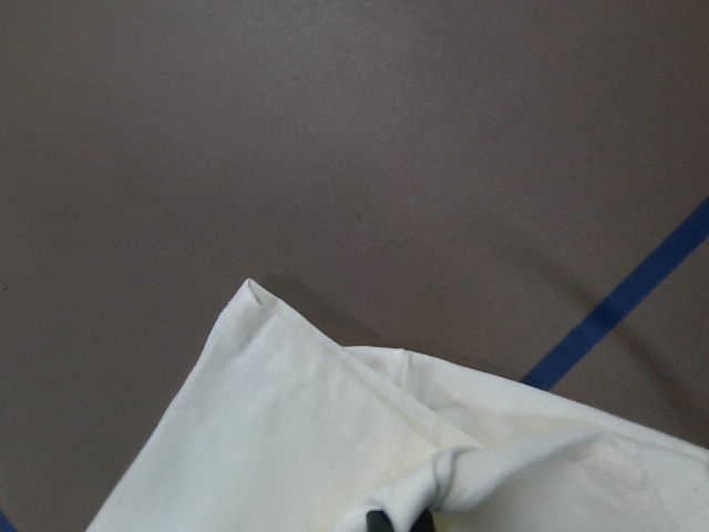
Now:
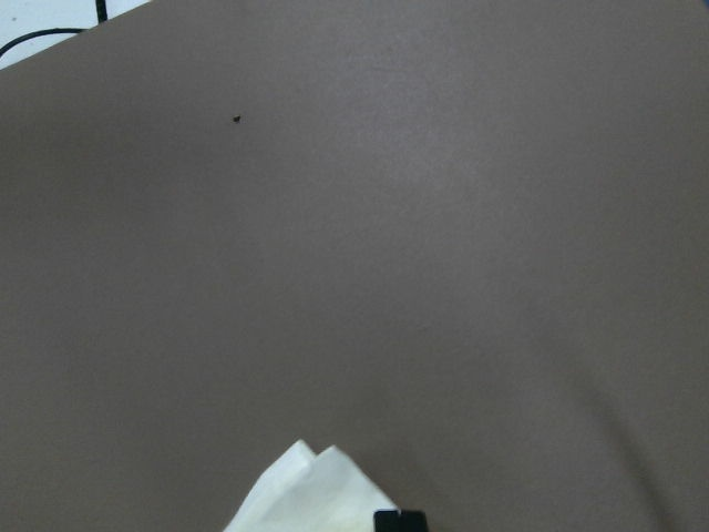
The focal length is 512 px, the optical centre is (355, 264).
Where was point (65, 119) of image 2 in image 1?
out of view
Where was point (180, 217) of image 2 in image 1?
out of view
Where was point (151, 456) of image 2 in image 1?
[21, 217]
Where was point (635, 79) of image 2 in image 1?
out of view
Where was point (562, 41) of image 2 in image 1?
out of view
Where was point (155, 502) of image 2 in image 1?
[40, 251]
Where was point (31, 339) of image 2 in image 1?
out of view
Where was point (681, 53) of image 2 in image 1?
out of view
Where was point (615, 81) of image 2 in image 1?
out of view
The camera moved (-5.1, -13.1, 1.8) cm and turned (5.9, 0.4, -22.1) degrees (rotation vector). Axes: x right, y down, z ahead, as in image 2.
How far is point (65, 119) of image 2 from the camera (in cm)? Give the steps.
In image 1: out of view, so can't triangulate
Depth ≈ 24.6 cm
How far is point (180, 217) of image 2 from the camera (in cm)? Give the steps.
In image 1: out of view, so can't triangulate
Depth ≈ 23.1 cm
